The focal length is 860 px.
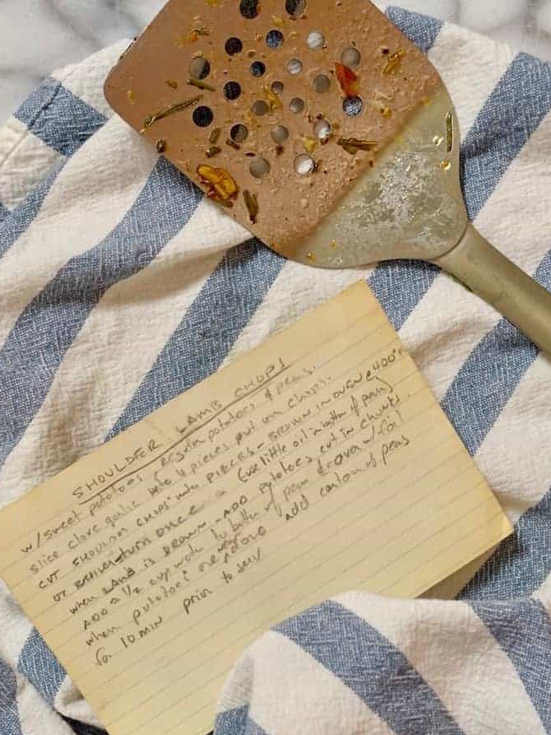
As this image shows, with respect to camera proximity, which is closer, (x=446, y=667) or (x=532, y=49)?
(x=446, y=667)

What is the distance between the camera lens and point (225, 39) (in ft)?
1.25

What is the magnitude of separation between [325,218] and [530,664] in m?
0.21

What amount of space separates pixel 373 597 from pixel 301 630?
33 millimetres

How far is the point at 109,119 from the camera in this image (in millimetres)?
410

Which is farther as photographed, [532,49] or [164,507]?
[532,49]

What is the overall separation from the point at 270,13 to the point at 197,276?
0.12 metres

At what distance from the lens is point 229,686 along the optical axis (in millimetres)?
355

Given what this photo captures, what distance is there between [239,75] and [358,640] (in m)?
0.25

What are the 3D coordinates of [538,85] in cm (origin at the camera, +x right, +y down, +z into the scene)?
(12, -13, 41)

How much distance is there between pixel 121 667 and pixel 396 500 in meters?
0.15

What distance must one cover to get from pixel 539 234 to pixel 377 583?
180mm

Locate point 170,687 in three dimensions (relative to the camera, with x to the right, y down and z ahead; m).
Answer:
(-0.05, 0.14, 0.38)

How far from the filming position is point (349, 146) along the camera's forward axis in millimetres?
400

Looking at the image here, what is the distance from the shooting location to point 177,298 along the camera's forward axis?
41cm

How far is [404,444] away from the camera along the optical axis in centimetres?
40

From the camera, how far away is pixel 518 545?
41cm

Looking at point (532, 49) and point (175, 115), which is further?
point (532, 49)

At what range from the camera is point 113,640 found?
381mm

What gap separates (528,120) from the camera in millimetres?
407

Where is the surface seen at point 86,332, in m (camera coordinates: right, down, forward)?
(-0.09, -0.02, 0.40)
